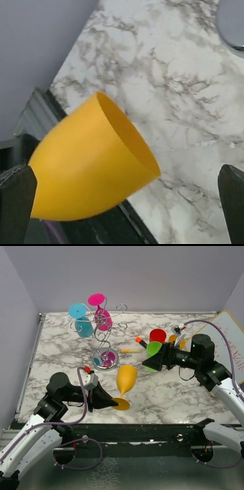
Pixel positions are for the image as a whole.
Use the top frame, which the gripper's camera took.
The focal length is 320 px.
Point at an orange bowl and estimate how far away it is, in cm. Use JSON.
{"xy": [90, 161], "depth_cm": 21.3}
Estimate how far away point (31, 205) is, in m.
0.142
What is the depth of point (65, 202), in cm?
22.6
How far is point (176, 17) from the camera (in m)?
0.545
